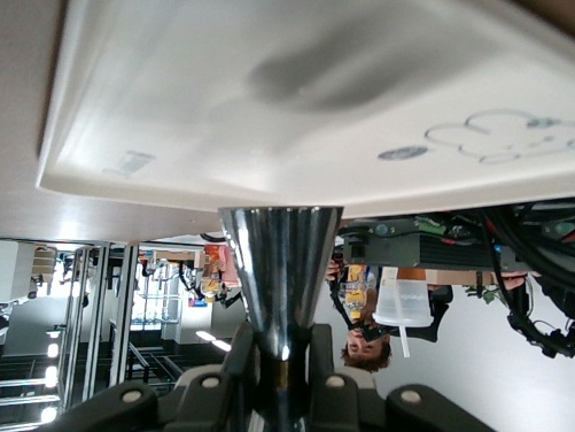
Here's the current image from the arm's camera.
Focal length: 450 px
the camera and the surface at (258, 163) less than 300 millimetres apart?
Yes.

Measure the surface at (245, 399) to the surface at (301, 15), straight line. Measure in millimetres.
106 millimetres.

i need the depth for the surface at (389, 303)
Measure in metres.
0.877 metres.

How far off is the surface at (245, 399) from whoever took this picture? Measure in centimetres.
13.4 centimetres.

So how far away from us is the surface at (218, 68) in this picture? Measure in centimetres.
12.4 centimetres.

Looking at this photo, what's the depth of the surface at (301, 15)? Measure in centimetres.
9.4 centimetres.

